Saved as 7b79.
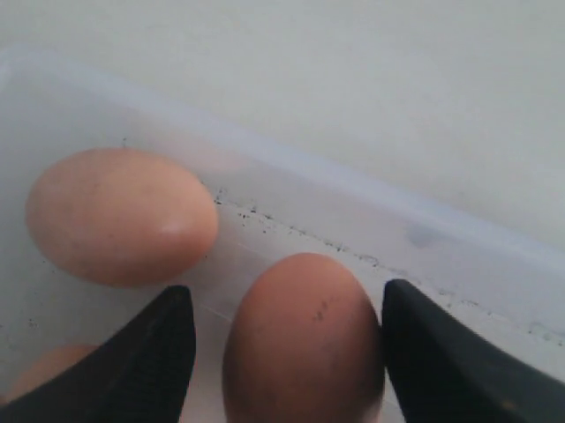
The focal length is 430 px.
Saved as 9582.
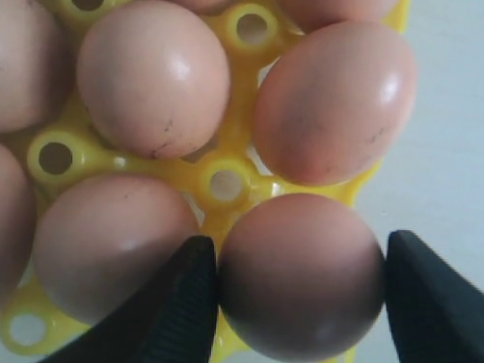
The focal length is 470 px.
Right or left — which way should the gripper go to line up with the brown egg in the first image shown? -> left
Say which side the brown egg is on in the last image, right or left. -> right
